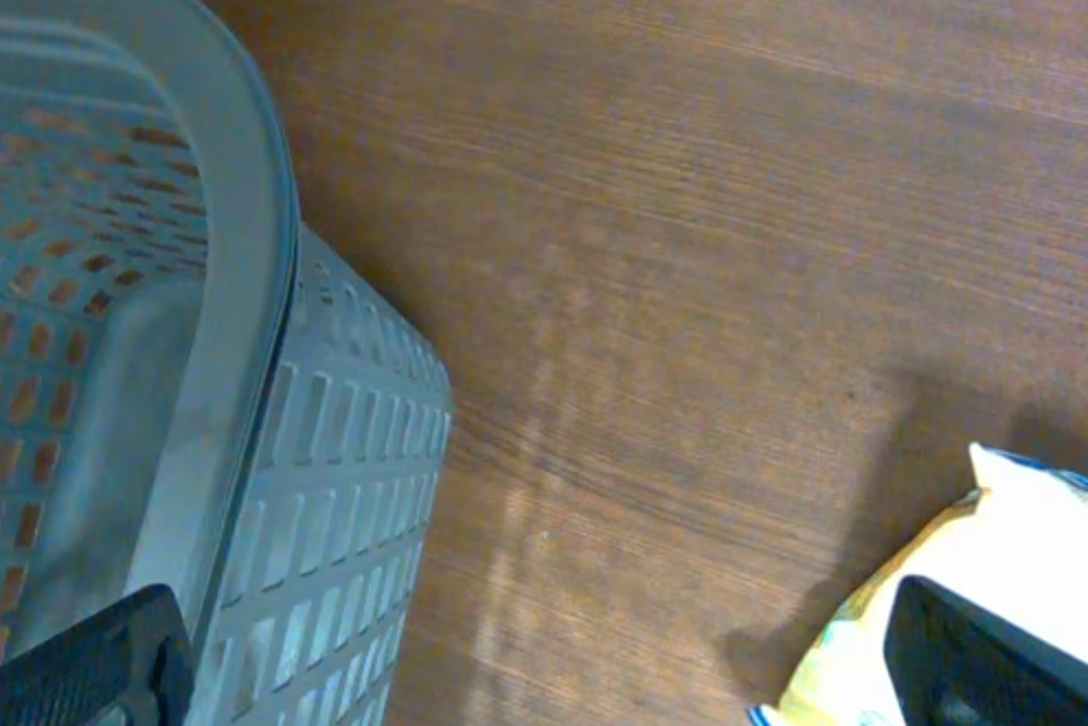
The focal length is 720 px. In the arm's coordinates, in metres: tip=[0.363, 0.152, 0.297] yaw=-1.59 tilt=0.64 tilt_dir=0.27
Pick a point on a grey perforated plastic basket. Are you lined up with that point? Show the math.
Grey perforated plastic basket: pixel (93, 284)
Where the gripper would land if lowered straight down: (655, 518)
Error right in the image: about -0.322 m
Error up in the image: about 0.131 m
Image right, in the arm's axes = (cos(yaw), sin(yaw)) = (cos(-1.59), sin(-1.59)) = (-0.019, -1.000)
Image up, in the arm's axes = (-sin(yaw), cos(yaw)) = (1.000, -0.019)
Move = error right * image right + error up * image up = -0.322 * (-0.019, -1.000) + 0.131 * (1.000, -0.019) = (0.137, 0.320) m
Goal = tip + move = (0.363, 0.152) + (0.137, 0.320) = (0.500, 0.472) m
Distance to move = sqrt(0.137^2 + 0.320^2) = 0.348 m
Lined up (within 0.02 m)? 0.348 >= 0.02, so no
